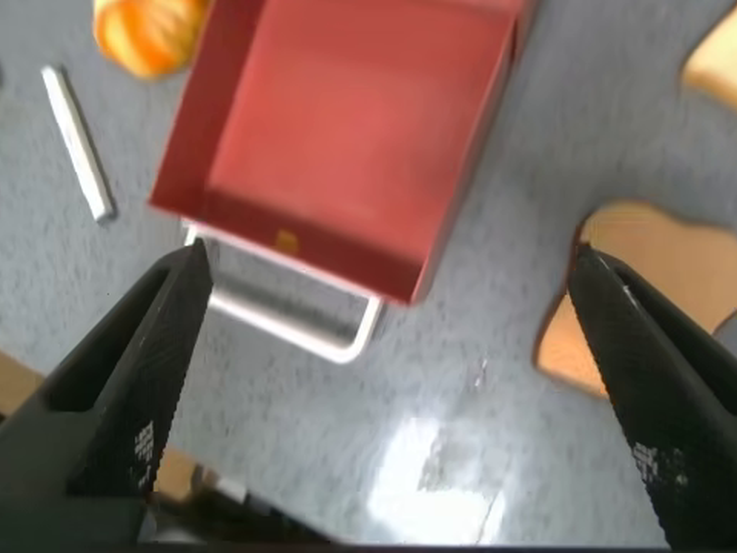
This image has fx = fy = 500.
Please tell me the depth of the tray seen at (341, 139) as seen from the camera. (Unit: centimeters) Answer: 36.5 centimeters
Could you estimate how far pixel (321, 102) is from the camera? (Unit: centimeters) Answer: 36.8 centimeters
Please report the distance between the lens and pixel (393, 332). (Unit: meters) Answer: 0.352 meters
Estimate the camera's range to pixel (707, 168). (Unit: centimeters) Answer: 30.9 centimeters
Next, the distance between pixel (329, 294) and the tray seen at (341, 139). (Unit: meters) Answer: 0.113 meters
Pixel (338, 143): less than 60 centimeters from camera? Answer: yes
